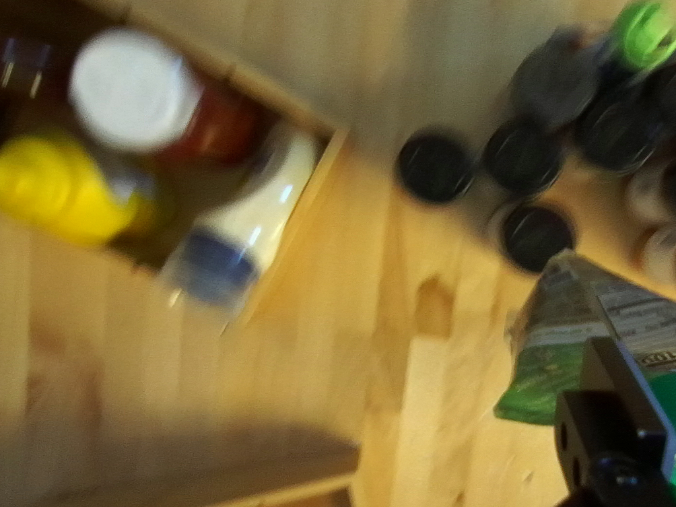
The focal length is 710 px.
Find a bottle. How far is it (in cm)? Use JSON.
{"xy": [59, 186], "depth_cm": 36.1}
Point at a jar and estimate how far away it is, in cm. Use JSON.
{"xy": [153, 108], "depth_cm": 34.1}
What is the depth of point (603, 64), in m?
0.381
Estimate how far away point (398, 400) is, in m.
0.532
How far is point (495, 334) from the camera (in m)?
0.522
